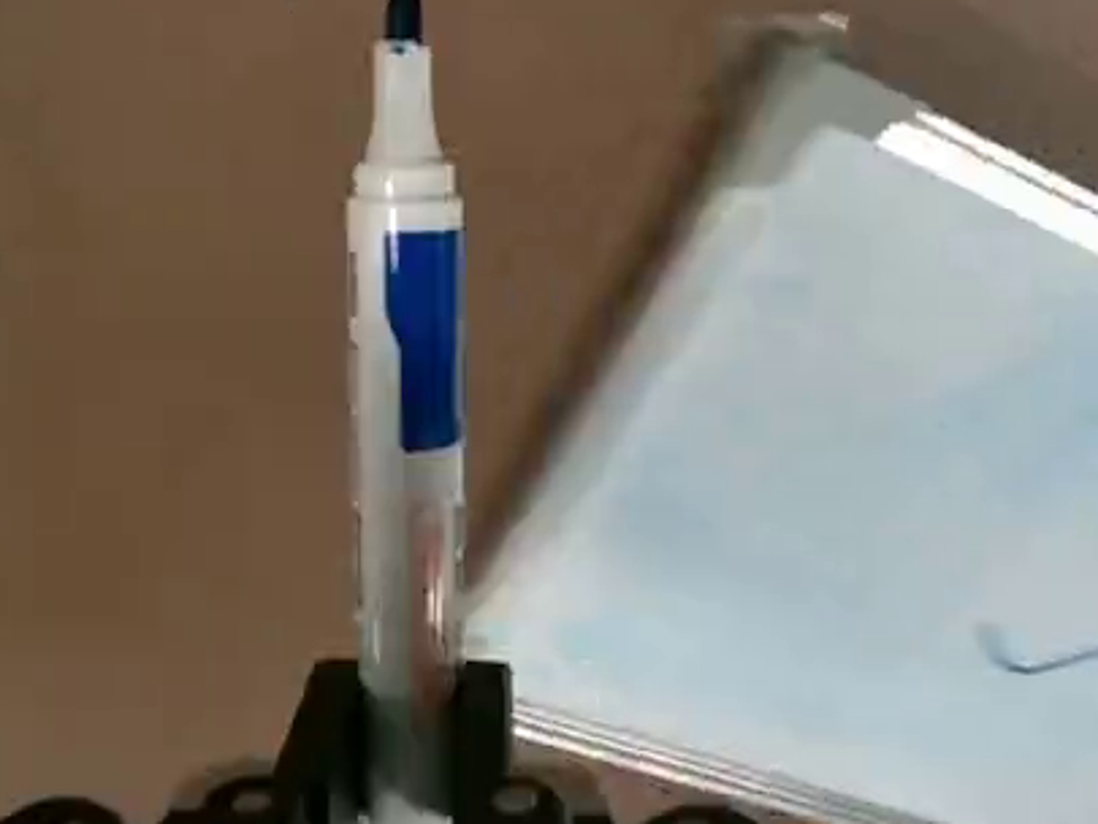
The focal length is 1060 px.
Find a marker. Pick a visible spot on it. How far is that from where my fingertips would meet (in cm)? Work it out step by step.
Where the fingertips would meet: at (415, 717), depth ≈ 15.6 cm
Marker: at (402, 212), depth ≈ 12.5 cm
Forward = object depth - fingertip depth = 12.5 - 15.6 = -3.1 cm
Right of the fingertips ≈ 0.0 cm
Down from the fingertips ≈ -7.0 cm
Straight-line distance = √(forward² + right² + down²) = √((-3.1)² + 0.0² + (-7.0)²) = 7.7 cm
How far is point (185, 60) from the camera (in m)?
0.317
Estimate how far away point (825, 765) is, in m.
0.478
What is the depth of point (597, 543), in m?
0.401
